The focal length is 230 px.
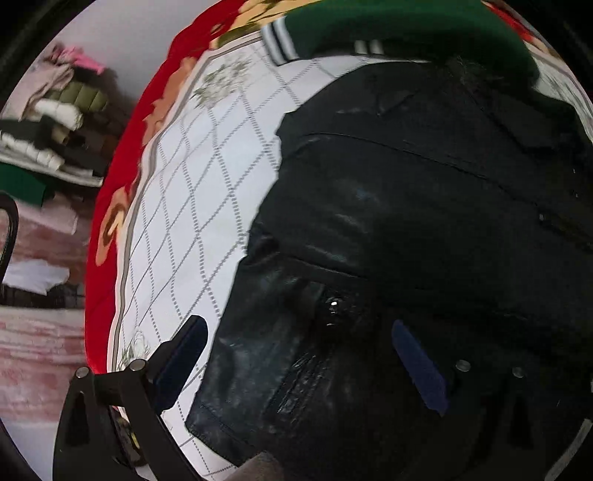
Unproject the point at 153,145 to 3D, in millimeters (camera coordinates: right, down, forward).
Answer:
(-242, -176, 303)

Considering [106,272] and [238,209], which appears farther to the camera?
[106,272]

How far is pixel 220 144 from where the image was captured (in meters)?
0.235

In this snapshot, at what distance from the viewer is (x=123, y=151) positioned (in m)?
0.362

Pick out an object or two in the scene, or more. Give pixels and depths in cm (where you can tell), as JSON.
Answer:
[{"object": "red flowered blanket", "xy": [122, 184], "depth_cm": 33.3}, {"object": "white bedspread", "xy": [208, 207], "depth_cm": 22.5}, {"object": "large black jacket", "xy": [426, 207]}, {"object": "green garment", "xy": [400, 26]}]

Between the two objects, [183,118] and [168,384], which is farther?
[183,118]

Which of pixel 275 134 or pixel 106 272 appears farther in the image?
pixel 106 272

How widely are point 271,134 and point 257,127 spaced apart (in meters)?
0.025

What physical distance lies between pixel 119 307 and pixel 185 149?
26.8cm

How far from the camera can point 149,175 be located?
295 millimetres

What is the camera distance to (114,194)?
0.338m

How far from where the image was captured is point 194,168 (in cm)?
24.7

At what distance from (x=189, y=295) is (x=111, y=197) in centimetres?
33.4

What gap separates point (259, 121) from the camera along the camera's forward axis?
0.218 meters

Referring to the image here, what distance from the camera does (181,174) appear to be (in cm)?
25.5

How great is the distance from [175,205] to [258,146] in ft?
0.415

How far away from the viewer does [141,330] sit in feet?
0.798

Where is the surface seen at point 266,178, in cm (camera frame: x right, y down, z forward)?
(-2.7, -6.5, 20.2)
